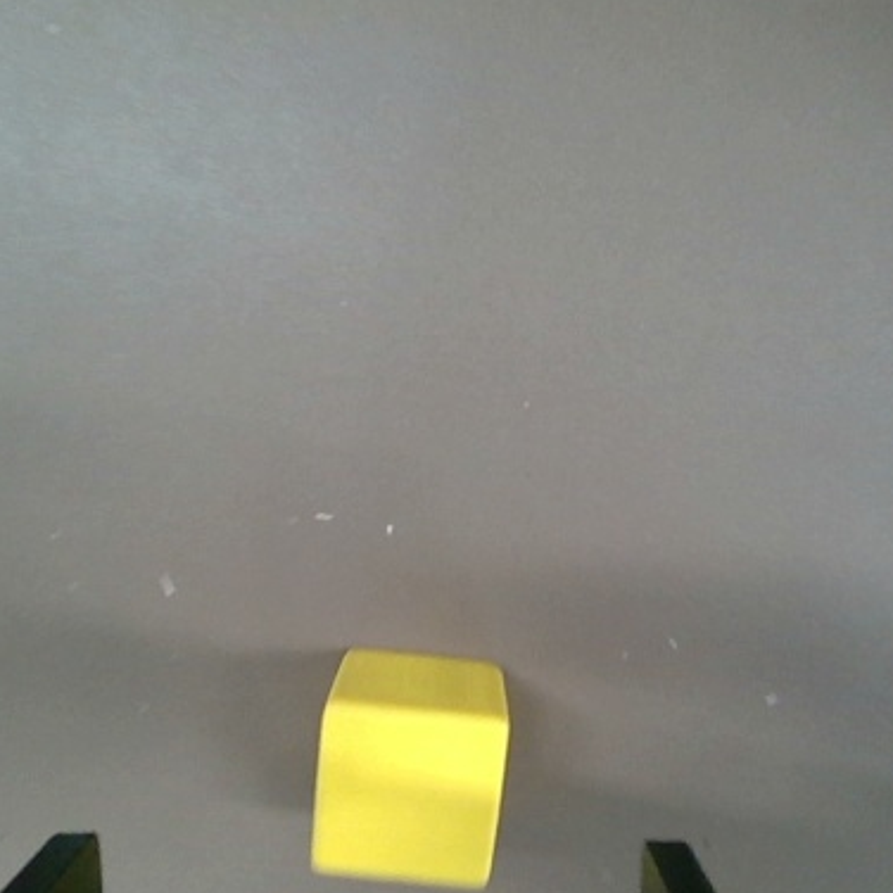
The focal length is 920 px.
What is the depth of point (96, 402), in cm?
27.6
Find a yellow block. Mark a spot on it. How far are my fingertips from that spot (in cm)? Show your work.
Where the fingertips would meet: pixel (380, 863), depth: about 16.4 cm
Yellow block: pixel (416, 725), depth: about 24.4 cm
Ahead = object depth - fingertip depth = 24.4 - 16.4 = 8.0 cm
Right of the fingertips: about 0.5 cm
Down from the fingertips: about -0.8 cm
Straight-line distance = sqrt(ahead^2 + right^2 + down^2) = sqrt(8.0^2 + 0.5^2 + (-0.8)^2) = 8.1 cm
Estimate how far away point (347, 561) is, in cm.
28.4
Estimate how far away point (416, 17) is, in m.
0.254
